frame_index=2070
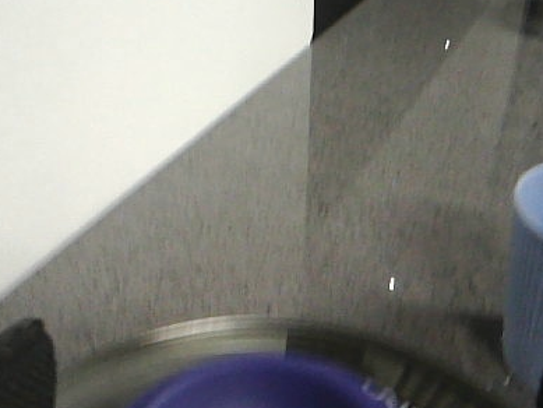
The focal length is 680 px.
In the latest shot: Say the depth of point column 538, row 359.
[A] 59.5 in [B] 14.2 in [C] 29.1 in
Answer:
[B] 14.2 in
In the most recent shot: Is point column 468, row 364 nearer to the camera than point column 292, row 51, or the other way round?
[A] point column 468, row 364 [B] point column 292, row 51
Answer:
[A] point column 468, row 364
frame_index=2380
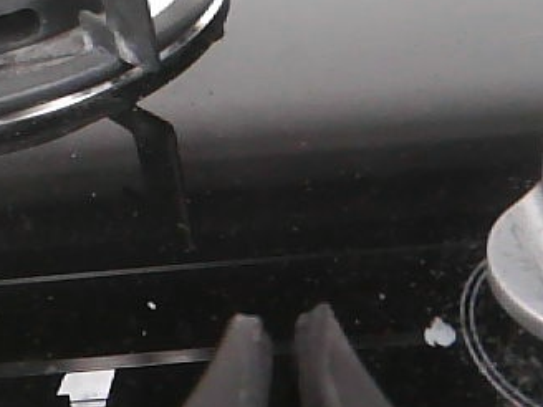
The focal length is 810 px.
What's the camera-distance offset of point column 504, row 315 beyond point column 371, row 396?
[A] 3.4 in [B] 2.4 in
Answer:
[A] 3.4 in
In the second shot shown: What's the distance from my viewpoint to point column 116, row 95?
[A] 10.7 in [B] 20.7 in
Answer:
[A] 10.7 in
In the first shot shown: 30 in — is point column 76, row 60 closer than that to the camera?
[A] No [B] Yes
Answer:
[B] Yes
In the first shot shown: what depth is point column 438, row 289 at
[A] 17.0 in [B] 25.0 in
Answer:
[A] 17.0 in
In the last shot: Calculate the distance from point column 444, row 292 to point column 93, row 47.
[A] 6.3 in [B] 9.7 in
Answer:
[A] 6.3 in
